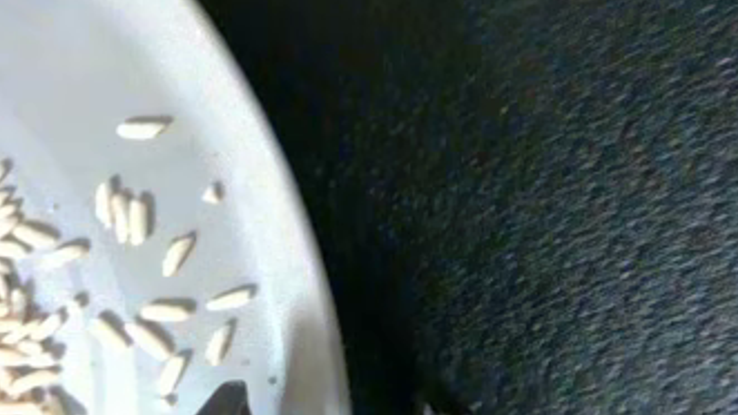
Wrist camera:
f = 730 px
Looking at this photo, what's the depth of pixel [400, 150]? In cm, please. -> 10.0 centimetres
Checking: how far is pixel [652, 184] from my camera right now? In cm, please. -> 9.5 centimetres
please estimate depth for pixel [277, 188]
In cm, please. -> 8.8 centimetres
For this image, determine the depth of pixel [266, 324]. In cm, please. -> 9.5 centimetres
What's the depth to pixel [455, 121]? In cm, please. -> 9.8 centimetres
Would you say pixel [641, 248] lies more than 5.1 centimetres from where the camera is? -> Yes
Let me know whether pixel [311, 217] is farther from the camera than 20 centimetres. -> No
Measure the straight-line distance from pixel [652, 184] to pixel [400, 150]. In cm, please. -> 3.3 centimetres
